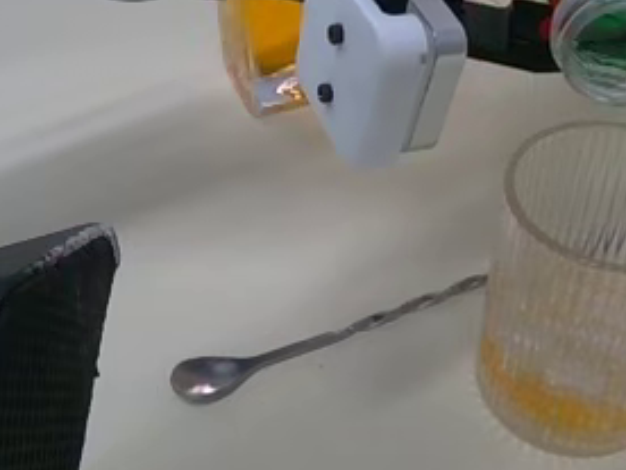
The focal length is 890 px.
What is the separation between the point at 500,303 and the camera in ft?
0.95

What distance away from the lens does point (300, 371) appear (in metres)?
0.33

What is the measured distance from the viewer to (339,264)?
0.37 metres

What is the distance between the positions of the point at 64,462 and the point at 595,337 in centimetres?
21.0

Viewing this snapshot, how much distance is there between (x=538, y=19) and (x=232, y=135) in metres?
0.17

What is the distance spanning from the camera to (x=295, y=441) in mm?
311

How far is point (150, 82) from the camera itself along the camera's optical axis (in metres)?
0.46

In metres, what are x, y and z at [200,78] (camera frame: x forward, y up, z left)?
(0.459, 0.082, 0.059)

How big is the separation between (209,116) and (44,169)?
0.268ft

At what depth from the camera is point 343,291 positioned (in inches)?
14.09

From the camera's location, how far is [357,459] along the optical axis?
1.007 ft

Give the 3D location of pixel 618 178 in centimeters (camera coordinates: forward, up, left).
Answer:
(29.5, 1.9, -10.1)

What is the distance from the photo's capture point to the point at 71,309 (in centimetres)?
8.9

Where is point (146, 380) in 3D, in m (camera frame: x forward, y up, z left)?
(0.328, -0.052, 0.061)

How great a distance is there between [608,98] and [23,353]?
0.25 metres

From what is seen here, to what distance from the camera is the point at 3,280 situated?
77 mm
